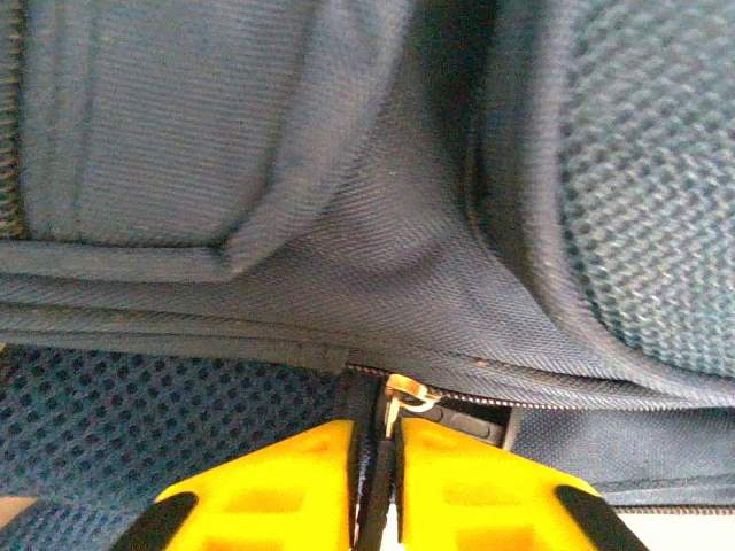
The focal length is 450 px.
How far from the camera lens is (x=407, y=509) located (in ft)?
0.202

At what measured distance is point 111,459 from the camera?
3.93 inches

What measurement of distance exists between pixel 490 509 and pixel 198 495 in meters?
0.040

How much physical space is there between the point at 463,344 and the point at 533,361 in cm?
1.2

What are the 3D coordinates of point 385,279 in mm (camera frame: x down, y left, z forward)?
(1, -3, 75)

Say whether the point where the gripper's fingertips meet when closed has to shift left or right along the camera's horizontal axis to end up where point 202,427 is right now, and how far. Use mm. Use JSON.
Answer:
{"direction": "left", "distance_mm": 39}

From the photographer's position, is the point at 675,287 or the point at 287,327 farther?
the point at 287,327

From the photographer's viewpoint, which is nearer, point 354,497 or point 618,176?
point 618,176

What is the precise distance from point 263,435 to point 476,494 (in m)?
0.054

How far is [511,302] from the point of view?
7.5 centimetres

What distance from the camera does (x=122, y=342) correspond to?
8.0cm

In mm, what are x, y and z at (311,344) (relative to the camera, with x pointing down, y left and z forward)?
(13, 11, 86)

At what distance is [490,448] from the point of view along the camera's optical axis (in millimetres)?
75

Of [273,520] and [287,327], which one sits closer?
[273,520]

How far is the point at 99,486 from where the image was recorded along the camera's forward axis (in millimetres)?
100

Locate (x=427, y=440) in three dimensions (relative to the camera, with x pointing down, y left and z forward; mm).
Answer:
(29, -11, 80)

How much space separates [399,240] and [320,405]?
52 mm

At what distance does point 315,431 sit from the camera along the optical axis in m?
0.084

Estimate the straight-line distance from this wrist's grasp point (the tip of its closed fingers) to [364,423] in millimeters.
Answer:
5

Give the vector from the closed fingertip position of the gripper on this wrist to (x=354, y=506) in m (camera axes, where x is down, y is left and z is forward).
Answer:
(0.011, 0.004, -0.005)

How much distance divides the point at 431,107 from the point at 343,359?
4.8 centimetres

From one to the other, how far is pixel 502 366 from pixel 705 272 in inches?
1.39

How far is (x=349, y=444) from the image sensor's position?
79 millimetres

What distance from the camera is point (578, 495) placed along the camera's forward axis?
6.2 centimetres
